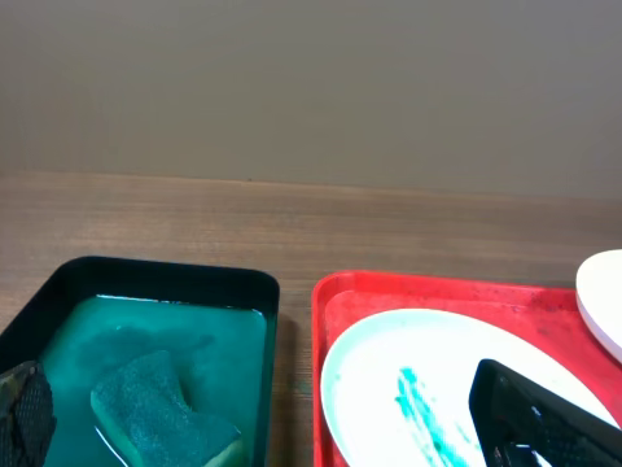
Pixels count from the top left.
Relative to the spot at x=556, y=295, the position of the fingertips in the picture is lower.
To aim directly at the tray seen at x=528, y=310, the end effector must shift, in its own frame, down.
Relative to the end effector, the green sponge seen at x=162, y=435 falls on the left.
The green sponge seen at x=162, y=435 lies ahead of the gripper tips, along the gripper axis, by 0.091 metres.
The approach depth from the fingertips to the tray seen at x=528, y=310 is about 0.245 metres.
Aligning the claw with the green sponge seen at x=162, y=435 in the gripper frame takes 0.056 metres to the left and 0.133 metres down.
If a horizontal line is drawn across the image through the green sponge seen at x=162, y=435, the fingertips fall above it.
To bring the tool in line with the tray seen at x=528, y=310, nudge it right.
